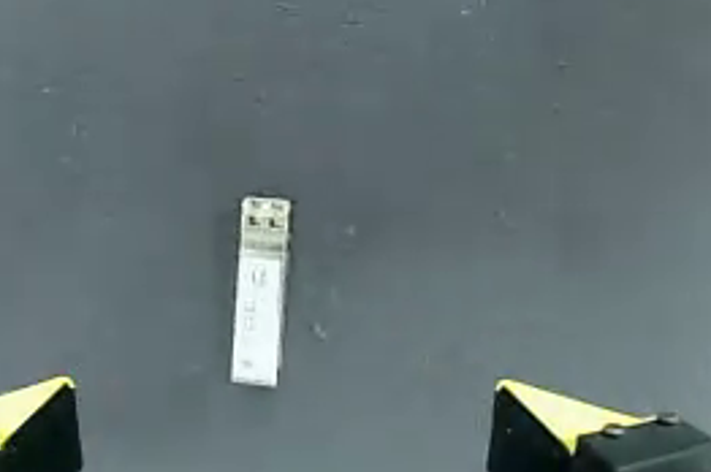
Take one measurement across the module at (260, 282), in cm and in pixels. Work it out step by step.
Actual span ≈ 5.7 cm
Opposite edges: (254, 383), (266, 196)
Span in pixels = √((266 - 254)² + (383 - 196)²) = 187 px
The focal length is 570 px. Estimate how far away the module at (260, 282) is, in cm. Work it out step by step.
Distance = focal length · actual span / span in pixels = 570 · 5.7 / 187 = 17.4 cm
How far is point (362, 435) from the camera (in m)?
0.162
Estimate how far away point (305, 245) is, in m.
0.170
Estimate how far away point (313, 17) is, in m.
0.175
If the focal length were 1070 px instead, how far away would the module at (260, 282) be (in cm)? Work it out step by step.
Distance = focal length · actual span / span in pixels = 1070 · 5.7 / 187 = 32.6 cm
